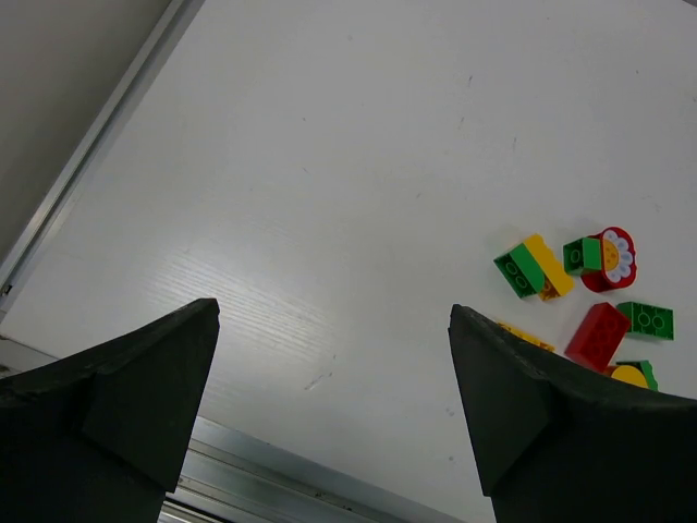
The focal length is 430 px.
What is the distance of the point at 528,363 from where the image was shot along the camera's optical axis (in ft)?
0.297

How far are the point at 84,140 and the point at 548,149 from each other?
0.482 metres

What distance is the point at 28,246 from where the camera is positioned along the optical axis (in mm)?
374

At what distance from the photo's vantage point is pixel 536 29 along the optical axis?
0.512 m

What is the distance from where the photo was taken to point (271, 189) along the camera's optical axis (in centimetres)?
41.3

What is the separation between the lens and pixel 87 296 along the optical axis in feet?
1.205

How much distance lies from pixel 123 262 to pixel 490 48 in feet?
1.502

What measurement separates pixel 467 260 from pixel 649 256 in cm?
21.3

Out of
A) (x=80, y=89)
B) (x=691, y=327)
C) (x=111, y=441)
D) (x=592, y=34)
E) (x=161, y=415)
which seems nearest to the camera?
(x=111, y=441)

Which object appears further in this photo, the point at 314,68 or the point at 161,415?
the point at 314,68

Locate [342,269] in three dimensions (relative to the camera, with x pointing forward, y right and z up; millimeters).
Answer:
(406, -6, -4)

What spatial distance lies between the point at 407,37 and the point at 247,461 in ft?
1.527

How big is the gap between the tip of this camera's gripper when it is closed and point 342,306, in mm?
250

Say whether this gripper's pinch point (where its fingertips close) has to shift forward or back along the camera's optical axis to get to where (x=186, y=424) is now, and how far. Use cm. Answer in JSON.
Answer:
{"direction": "back", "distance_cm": 2.6}

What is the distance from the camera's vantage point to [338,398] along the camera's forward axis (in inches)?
14.96

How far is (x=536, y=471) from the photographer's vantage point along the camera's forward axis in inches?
3.21

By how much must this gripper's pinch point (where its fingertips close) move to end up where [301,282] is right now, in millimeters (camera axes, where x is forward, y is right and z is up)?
(248, -38, 1)

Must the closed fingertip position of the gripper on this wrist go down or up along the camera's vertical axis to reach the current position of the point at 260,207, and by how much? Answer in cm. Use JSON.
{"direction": "up", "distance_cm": 7.2}

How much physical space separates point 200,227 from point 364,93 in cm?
22.1

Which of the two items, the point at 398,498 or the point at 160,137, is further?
the point at 160,137

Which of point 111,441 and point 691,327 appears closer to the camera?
point 111,441

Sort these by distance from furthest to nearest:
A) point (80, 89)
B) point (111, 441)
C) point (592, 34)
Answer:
point (592, 34) > point (80, 89) > point (111, 441)

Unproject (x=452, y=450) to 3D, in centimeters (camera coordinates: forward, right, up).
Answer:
(38.5, 9.4, -16.7)

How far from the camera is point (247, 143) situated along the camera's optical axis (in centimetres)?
42.0

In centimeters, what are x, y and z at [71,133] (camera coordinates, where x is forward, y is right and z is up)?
(41.4, -27.1, 12.9)

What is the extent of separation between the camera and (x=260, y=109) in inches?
16.96

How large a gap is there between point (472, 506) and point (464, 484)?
1.9 cm
